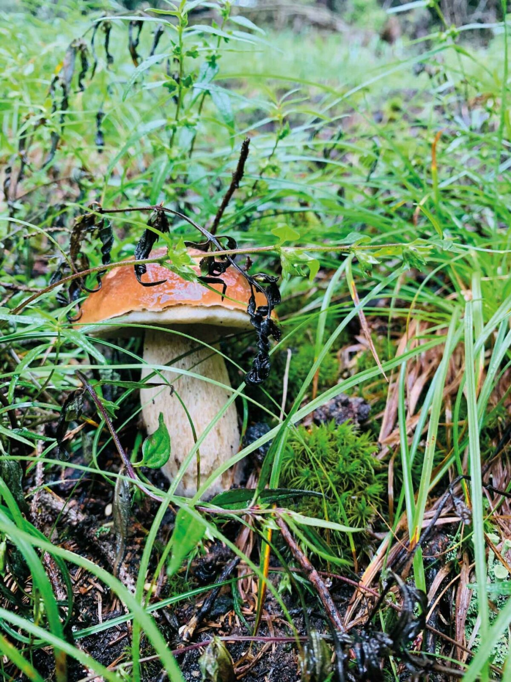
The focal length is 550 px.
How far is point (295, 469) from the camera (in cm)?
32.1
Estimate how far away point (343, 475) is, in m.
0.315
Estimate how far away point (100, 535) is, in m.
0.306
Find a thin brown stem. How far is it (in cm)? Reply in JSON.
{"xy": [115, 438], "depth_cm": 25.2}
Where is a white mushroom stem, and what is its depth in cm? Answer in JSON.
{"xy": [196, 406], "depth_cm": 33.9}
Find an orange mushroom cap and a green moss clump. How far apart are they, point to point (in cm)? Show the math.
Orange mushroom cap: pixel (169, 299), depth ≈ 28.5 cm
Green moss clump: pixel (335, 477), depth ≈ 31.0 cm
Gap in the image plane ≈ 13.3 cm
Depth gap = 31.0 - 28.5 = 2.5 cm
Distance = √(gap in the image plane² + depth gap²) = √(13.3² + 2.5²) = 13.5 cm
